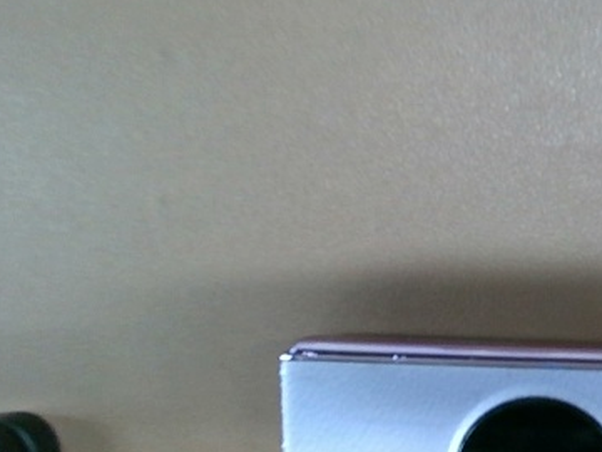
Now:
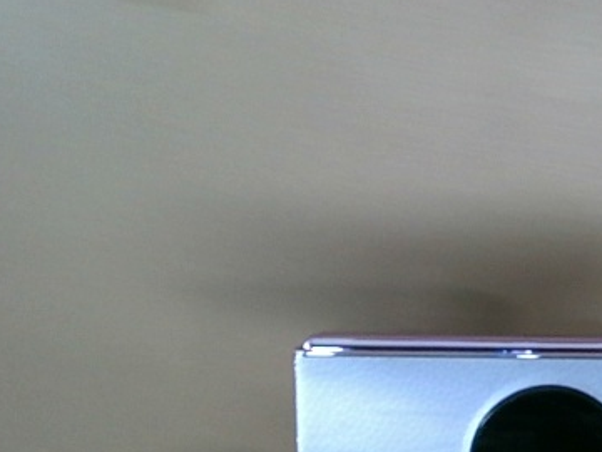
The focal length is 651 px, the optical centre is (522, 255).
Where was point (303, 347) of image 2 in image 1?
moved
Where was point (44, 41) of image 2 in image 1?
out of view
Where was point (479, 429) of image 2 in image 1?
moved
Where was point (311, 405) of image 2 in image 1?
moved
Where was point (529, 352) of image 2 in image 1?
moved
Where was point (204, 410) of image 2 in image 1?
out of view
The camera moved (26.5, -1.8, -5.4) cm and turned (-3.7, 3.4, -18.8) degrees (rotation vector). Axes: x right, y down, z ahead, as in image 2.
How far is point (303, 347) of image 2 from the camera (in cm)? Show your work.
In image 1: it moved, so can't triangulate
Depth by eye ≈ 12.7 cm
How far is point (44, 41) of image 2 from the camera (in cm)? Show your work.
In image 1: out of view, so can't triangulate
Depth by eye ≈ 17.3 cm
